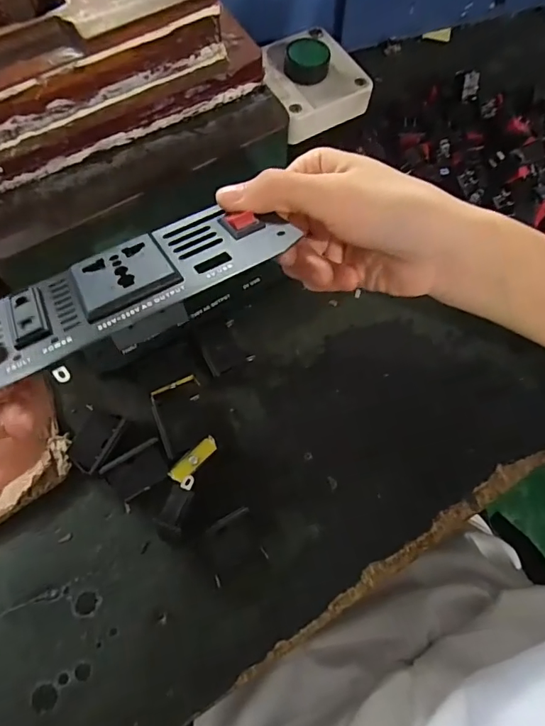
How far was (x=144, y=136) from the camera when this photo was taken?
27.8 cm

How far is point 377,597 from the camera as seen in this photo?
0.34 metres

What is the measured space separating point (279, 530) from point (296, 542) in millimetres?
11

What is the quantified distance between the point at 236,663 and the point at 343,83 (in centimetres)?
34.9

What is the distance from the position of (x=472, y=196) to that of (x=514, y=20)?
0.657 feet

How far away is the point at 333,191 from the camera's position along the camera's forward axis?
0.672 feet

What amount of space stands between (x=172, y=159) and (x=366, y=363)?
0.17 meters

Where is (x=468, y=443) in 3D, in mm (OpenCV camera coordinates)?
(116, 48, 282)

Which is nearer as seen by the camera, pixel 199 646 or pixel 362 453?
pixel 199 646

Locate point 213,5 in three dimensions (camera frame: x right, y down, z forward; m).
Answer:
(-0.031, -0.188, 0.249)

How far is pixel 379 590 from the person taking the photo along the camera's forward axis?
0.34 meters

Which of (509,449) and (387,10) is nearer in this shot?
(509,449)

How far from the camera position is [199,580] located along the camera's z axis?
0.25 metres

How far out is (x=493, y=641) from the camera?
309 mm

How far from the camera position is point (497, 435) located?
0.28 meters

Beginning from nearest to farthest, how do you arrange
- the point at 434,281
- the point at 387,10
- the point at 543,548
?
the point at 434,281 < the point at 387,10 < the point at 543,548

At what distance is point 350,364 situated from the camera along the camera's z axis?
0.30 m

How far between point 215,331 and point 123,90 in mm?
142

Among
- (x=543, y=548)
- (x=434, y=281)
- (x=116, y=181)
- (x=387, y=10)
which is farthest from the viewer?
(x=543, y=548)

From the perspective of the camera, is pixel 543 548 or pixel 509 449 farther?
pixel 543 548

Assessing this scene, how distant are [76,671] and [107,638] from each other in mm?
20

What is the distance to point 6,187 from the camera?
0.853ft

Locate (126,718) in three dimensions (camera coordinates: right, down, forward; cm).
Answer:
(-7.2, 17.5, 23.3)
